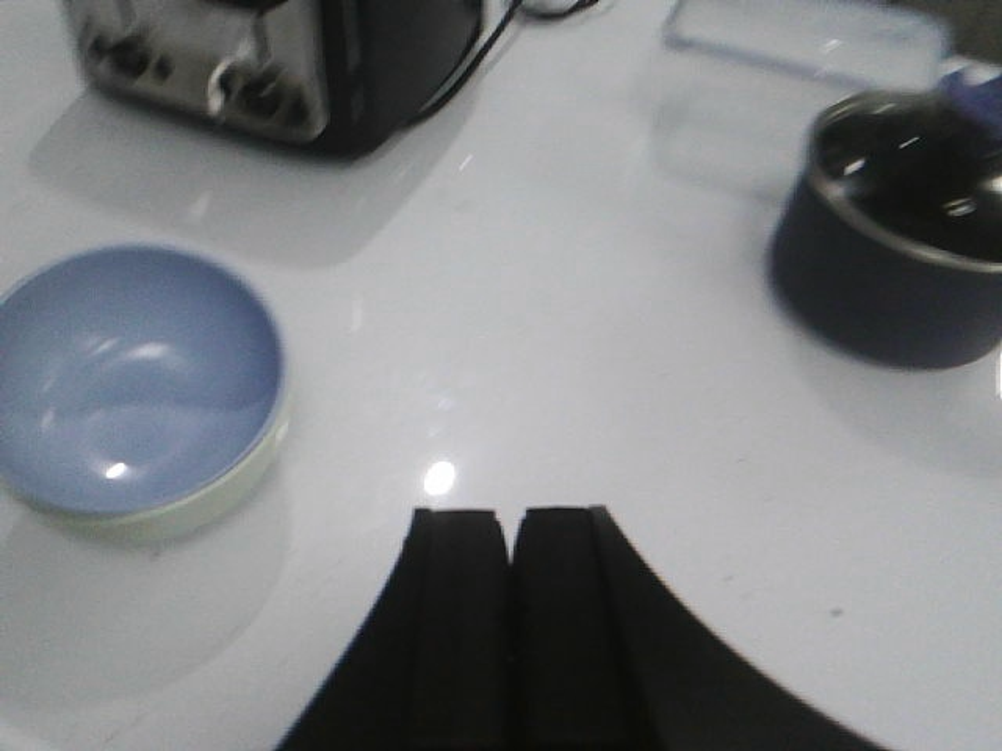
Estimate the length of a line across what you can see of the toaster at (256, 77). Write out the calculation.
Physical size ≈ 28.4 cm
Edges: (88, 77), (450, 77)
Size in the image = 450 - 88 = 362 px
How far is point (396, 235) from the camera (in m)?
0.55
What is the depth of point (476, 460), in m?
0.42
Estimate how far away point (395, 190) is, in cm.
58.4
